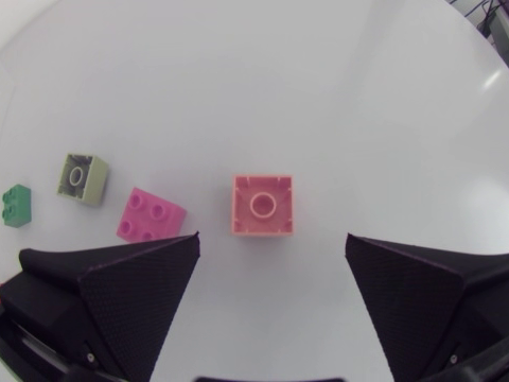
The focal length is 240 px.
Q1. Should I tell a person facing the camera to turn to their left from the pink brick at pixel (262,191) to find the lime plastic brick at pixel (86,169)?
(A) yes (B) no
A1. (B)

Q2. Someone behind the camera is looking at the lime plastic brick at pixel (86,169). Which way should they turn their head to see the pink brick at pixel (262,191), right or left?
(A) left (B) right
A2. (B)

